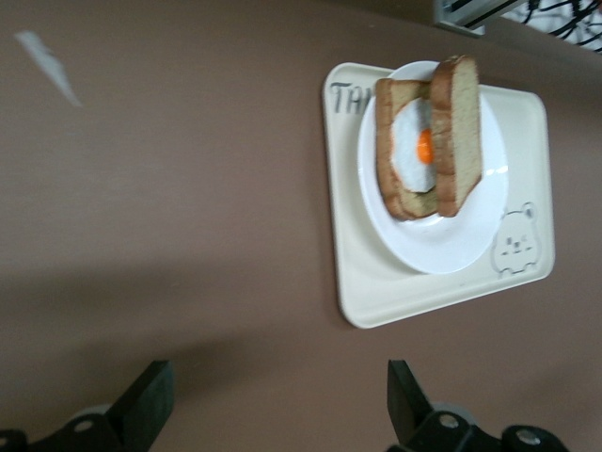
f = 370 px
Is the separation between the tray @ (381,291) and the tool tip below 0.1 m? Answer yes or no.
no

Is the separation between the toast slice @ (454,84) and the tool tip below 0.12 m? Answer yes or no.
no

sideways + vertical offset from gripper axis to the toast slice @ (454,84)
right by 0.144 m, then up by 0.177 m

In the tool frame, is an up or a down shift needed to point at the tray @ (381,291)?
down

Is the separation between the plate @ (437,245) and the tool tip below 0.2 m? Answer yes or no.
no

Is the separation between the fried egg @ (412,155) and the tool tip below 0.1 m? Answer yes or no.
no

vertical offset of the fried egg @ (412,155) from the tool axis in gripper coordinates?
up by 0.117 m

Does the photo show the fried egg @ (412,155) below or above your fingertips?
above

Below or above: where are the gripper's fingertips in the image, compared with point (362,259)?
below

